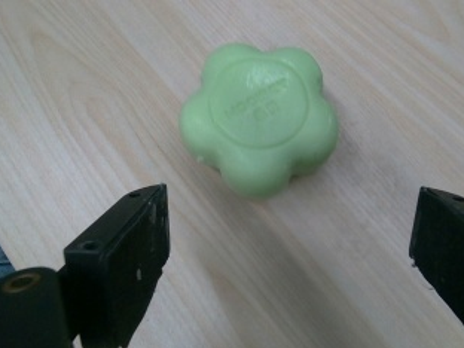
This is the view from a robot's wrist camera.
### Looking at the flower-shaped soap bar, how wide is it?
6 cm

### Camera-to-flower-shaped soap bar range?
12 cm

